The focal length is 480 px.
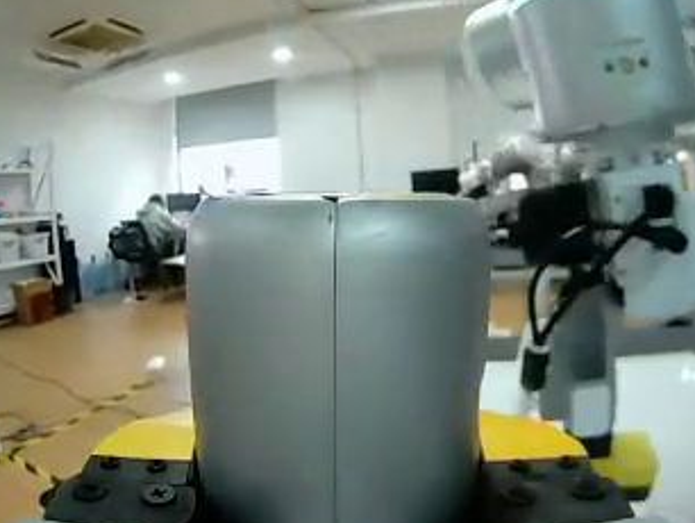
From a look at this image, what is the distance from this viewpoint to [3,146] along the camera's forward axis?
3881 mm

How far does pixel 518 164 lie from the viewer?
61.42 inches

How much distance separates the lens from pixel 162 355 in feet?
10.09

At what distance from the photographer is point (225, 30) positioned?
396.0 centimetres

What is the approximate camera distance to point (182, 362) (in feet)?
9.67

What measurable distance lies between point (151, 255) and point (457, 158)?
346.8cm

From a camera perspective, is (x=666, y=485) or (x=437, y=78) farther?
(x=437, y=78)

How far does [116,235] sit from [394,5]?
364.5 centimetres

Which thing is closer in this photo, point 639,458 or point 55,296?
point 639,458

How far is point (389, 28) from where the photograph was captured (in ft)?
13.16

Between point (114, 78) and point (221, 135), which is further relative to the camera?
point (221, 135)

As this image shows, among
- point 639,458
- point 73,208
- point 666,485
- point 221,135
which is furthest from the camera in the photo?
point 221,135

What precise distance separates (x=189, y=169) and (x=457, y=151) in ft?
10.07

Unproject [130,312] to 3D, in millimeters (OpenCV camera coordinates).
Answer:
(-2040, 522, 4220)

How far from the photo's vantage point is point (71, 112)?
180.40 inches

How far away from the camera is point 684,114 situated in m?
0.18

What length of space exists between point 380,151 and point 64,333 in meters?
3.59

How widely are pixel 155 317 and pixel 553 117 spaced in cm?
434.3

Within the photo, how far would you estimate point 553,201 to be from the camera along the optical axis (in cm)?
22.5

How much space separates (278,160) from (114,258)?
2110 millimetres

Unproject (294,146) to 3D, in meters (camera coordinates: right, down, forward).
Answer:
(-0.587, -1.251, 5.147)

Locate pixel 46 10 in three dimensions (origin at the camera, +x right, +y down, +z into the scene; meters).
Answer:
(-2.334, -1.854, 2.788)

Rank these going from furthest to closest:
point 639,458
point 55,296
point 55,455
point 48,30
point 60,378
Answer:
point 55,296 → point 48,30 → point 60,378 → point 55,455 → point 639,458
